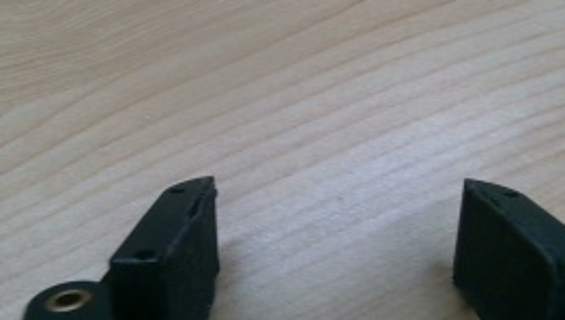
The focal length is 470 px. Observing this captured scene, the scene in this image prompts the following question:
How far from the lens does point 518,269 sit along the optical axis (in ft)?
0.236

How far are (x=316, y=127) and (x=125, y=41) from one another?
6.8 centimetres

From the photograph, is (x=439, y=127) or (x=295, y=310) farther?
(x=439, y=127)

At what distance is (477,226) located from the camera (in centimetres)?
8.4

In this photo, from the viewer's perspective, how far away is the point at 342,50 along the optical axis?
0.146 m

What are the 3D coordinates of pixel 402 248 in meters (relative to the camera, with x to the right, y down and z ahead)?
(0.029, 0.021, 0.109)

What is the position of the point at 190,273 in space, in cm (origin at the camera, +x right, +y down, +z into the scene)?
(-1.5, 1.9, 7.6)

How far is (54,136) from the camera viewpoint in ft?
0.424

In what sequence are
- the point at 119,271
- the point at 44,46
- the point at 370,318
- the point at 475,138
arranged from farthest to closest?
the point at 44,46
the point at 475,138
the point at 370,318
the point at 119,271

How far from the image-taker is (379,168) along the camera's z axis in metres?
0.122

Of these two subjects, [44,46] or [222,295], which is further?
[44,46]

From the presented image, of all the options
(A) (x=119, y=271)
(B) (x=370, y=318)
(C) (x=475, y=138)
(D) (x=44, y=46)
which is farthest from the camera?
(D) (x=44, y=46)

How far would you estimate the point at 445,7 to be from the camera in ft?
0.515

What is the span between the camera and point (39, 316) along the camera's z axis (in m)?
0.060

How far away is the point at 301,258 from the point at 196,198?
3.5 centimetres

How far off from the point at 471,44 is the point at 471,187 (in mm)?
77

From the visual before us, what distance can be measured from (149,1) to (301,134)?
0.075m

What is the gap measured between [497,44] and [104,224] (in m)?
0.127

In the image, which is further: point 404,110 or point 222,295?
point 404,110

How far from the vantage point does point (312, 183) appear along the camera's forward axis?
0.120m

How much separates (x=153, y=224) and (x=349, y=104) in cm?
7.6

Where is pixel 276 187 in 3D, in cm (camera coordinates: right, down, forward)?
(-0.2, 0.7, 11.9)

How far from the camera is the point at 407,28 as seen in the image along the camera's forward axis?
15.1 cm
